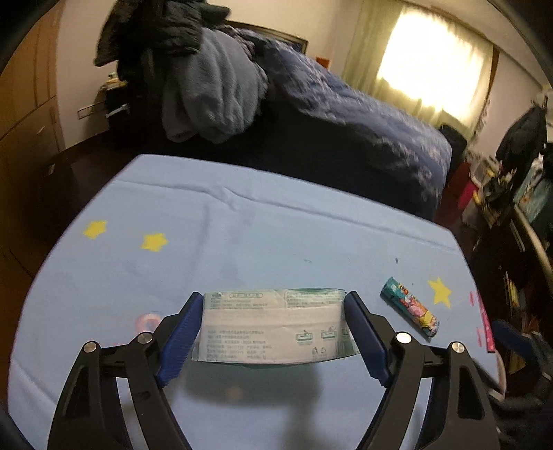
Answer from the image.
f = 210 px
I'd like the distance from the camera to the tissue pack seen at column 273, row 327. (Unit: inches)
Its depth is about 4.0 inches.
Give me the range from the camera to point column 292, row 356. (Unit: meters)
Maybe 0.093 meters.
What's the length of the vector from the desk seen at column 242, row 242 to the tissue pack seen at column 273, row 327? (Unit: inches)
They're about 4.1 inches apart.
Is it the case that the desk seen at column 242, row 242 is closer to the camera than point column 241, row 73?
yes
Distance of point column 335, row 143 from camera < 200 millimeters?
no
